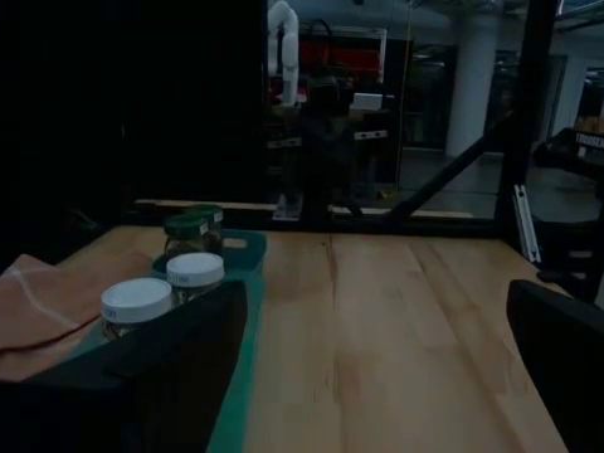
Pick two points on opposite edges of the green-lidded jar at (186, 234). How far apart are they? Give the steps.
Real size ≈ 4.2 cm
Opposite edges: (168, 236), (204, 234)
Size in pixels = √((204 − 168)² + (236 − 234)²) = 36 px
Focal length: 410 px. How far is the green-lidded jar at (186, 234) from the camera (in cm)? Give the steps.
Distance = focal length × real size / size in pixels = 410 × 4.2 / 36 = 47.8 cm
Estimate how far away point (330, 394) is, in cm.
35.6
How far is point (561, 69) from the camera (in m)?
4.356
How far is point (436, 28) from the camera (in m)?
4.514
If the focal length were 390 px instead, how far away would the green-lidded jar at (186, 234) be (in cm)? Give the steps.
Distance = focal length × real size / size in pixels = 390 × 4.2 / 36 = 45.5 cm
